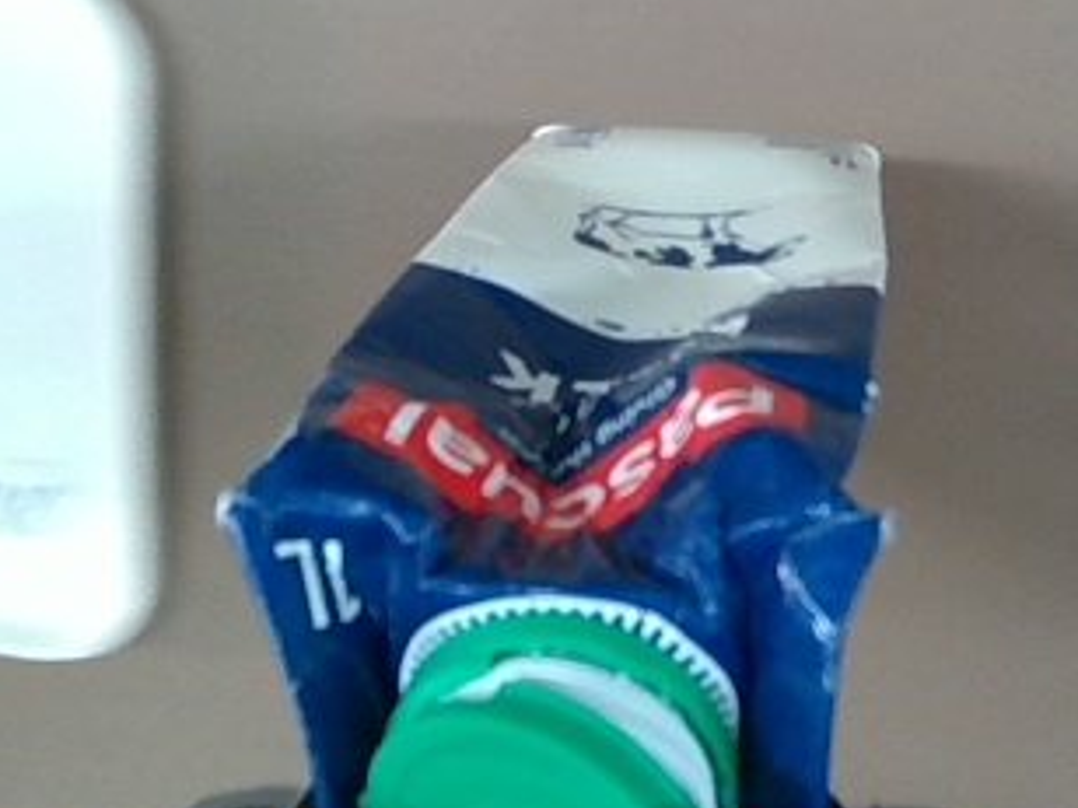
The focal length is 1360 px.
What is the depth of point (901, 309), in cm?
37.9
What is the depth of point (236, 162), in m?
0.392
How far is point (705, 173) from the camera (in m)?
0.256
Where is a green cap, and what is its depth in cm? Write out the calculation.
Position in the image: (547, 802)
Edge pixels: (362, 804), (733, 804)
Span in pixels = 733 − 362 = 371 px
True span ≈ 3.0 cm
Distance from the camera = focal length × true span / span in pixels = 1360 × 3.0 / 371 = 11.0 cm
